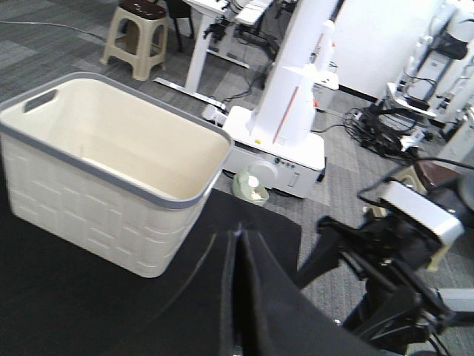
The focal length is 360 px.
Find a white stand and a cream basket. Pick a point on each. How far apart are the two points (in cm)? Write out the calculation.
White stand: at (285, 127), depth ≈ 200.6 cm
Cream basket: at (111, 215), depth ≈ 58.8 cm
Difference across the image ≈ 54.7 cm
Depth difference = 200.6 − 58.8 = 141.8 cm
Distance = √(difference across the image² + depth difference²) = √(54.7² + 141.8²) = 152.0 cm
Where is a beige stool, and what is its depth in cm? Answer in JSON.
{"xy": [141, 29], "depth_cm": 266.9}
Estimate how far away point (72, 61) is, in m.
2.822
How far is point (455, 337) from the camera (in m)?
1.690
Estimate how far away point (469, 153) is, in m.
2.971
